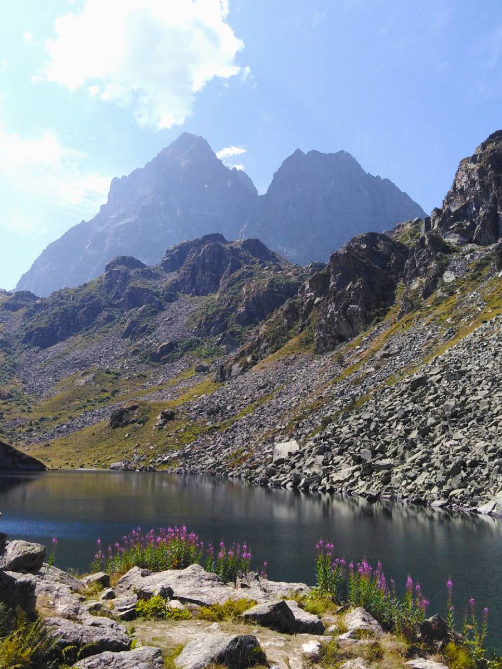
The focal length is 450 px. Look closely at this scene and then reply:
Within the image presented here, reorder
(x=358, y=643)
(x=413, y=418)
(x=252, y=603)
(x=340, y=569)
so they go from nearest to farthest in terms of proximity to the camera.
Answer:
(x=358, y=643)
(x=252, y=603)
(x=340, y=569)
(x=413, y=418)

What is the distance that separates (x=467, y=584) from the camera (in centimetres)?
2640

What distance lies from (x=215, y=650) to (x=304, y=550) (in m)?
25.6

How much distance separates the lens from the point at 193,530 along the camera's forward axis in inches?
1702

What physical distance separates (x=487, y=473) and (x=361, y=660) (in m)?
44.9

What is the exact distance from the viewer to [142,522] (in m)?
48.3

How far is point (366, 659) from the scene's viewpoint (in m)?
13.5

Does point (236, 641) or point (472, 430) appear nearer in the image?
point (236, 641)

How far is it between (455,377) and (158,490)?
53.6 meters

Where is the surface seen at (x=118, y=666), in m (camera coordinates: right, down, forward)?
(-3.23, 8.15, 10.94)

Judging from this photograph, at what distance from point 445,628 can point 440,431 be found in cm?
5023

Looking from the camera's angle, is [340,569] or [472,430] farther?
[472,430]

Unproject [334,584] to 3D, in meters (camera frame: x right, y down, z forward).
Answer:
(4.16, 12.47, 22.21)

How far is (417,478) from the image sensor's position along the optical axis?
58701mm

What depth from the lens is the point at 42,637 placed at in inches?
442

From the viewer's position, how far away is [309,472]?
250ft

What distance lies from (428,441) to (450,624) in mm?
49490

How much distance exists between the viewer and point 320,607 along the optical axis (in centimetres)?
2007

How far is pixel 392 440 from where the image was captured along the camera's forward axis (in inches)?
2695

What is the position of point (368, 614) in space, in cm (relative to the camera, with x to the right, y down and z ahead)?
(466, 1115, 1765)

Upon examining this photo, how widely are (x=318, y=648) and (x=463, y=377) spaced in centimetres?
6492

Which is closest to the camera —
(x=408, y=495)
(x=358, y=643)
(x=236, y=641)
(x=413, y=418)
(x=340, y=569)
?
(x=236, y=641)
